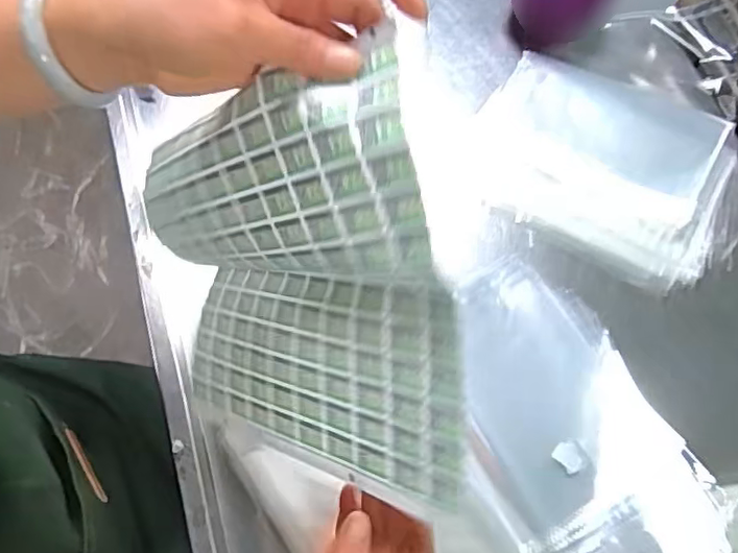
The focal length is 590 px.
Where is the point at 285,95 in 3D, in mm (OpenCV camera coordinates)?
(-44, -95, 310)

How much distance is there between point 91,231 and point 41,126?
295 millimetres

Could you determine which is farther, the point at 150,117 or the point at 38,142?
the point at 38,142

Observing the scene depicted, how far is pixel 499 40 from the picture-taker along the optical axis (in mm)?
780

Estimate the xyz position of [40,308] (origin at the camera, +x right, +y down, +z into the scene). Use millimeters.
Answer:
(-811, 78, 1444)

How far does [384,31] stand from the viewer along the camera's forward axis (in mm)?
295

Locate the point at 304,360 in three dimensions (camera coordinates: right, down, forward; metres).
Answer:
(-0.043, 0.056, 0.395)

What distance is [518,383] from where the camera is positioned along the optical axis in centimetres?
59.9

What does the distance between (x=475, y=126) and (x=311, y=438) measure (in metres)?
0.46

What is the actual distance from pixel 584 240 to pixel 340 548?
452 millimetres

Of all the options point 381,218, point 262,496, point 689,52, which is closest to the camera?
point 381,218

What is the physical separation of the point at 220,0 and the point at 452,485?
0.27 meters

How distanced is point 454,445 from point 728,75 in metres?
0.64

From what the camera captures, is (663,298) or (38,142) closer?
(663,298)

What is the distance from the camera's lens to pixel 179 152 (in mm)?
401

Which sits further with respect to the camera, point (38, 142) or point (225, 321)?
point (38, 142)

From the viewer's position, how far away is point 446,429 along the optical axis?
0.32m

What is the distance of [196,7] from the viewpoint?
0.894ft

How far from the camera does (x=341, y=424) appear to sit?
377 mm

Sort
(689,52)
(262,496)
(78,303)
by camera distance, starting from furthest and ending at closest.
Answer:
(78,303) > (689,52) > (262,496)

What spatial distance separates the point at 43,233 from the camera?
1472 millimetres

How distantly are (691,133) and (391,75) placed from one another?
545 mm

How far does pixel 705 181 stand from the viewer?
677 mm
